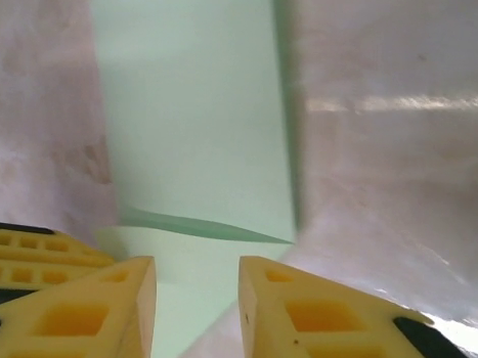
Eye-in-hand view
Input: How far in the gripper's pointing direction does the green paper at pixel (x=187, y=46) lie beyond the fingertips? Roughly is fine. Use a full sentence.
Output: Only counting the approach direction, the green paper at pixel (x=187, y=46) is forward of the fingertip plane by 0.09 m.
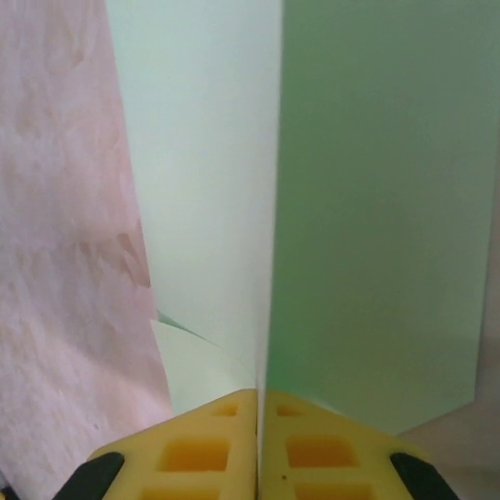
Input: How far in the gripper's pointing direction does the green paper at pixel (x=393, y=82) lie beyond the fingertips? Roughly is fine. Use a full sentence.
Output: Only counting the approach direction, the green paper at pixel (x=393, y=82) is forward of the fingertip plane by 0.01 m.
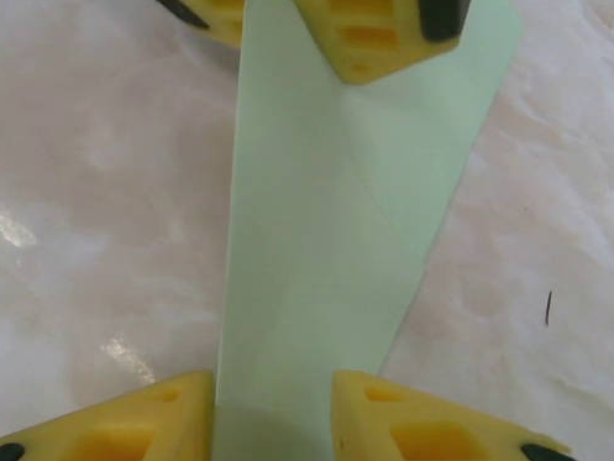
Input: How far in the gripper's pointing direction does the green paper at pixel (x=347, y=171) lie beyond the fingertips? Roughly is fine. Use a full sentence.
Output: Only counting the approach direction, the green paper at pixel (x=347, y=171) is forward of the fingertip plane by 0.05 m.
